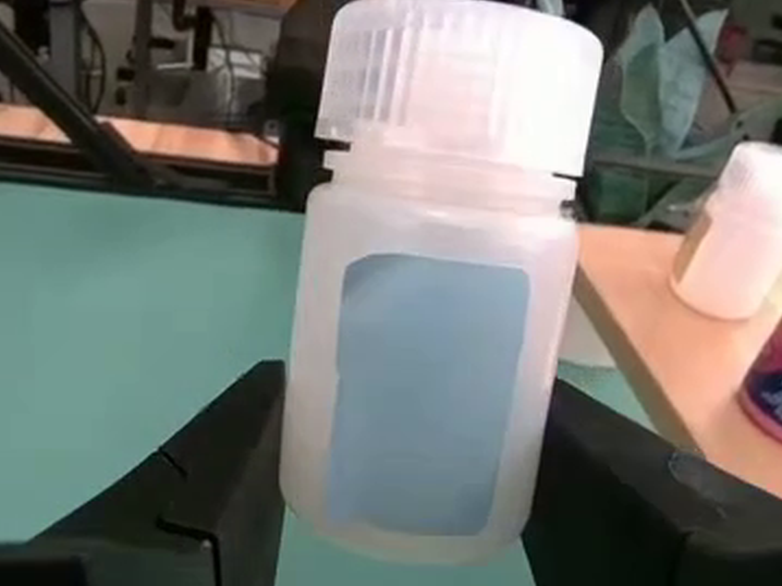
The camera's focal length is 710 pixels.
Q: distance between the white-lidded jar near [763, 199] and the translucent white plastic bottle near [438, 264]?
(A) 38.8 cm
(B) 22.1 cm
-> (B)
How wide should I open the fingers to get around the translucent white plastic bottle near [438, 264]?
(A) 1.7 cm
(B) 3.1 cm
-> (B)
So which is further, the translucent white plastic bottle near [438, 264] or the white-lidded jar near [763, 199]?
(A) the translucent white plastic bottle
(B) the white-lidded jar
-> (B)
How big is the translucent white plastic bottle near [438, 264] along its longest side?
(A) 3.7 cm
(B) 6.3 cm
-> (B)
